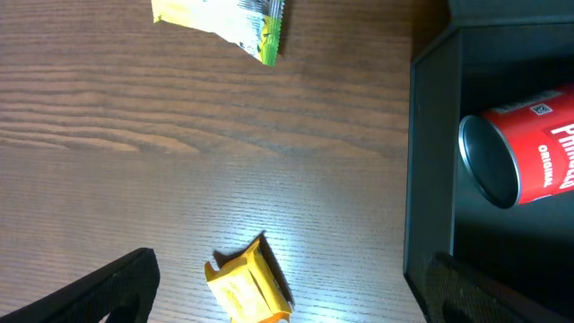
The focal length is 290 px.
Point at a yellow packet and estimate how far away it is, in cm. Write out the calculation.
Position in the image: (244, 286)
Edge pixels: (221, 304), (274, 278)
Span in pixels = √((274 − 221)² + (304 − 278)²) = 59 px
Real span ≈ 5.0 cm
Depth = focal length × real span ÷ span in pixels = 290 × 5.0 ÷ 59 = 24.6 cm
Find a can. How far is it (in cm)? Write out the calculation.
Position in the image: (517, 138)
Edge pixels: (512, 103), (539, 198)
Span in pixels = √((539 − 512)² + (198 − 103)²) = 99 px
Real span ≈ 6.2 cm
Depth = focal length × real span ÷ span in pixels = 290 × 6.2 ÷ 99 = 18.2 cm
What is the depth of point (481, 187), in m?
0.223
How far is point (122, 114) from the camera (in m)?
0.273
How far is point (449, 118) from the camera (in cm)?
16.8
